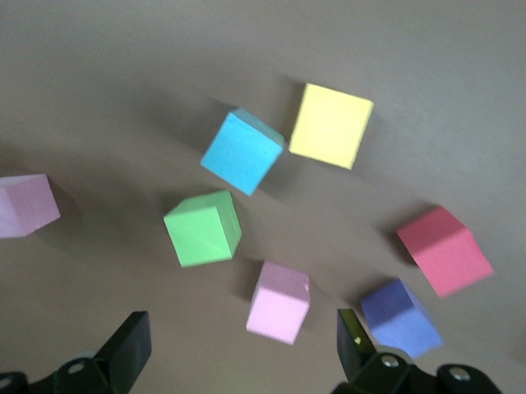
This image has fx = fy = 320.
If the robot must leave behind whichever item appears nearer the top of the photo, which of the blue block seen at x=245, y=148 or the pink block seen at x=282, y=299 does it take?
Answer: the pink block
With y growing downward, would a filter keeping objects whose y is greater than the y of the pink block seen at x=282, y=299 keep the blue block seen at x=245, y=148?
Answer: no
